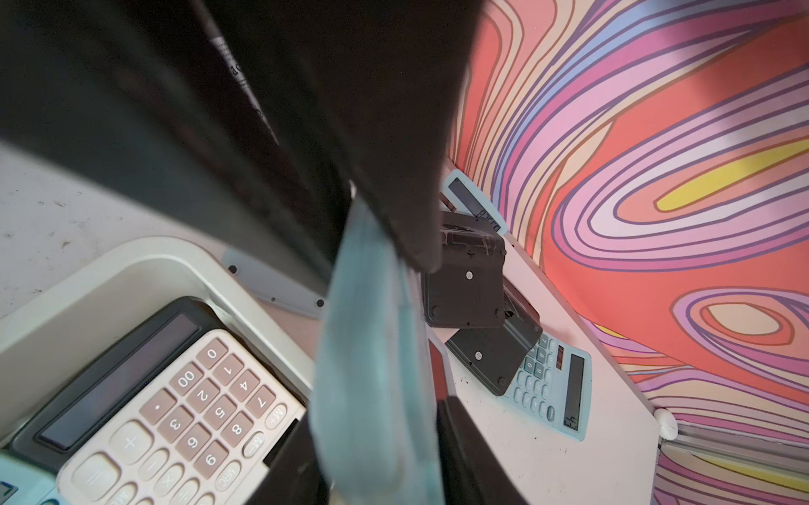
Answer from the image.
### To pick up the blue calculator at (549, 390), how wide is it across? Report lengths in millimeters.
109 millimeters

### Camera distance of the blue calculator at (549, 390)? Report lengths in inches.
15.7 inches

